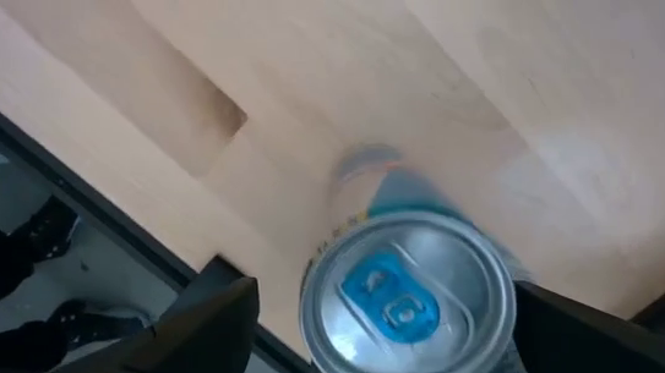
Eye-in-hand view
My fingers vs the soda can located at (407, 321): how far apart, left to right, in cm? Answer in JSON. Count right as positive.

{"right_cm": 0.4}

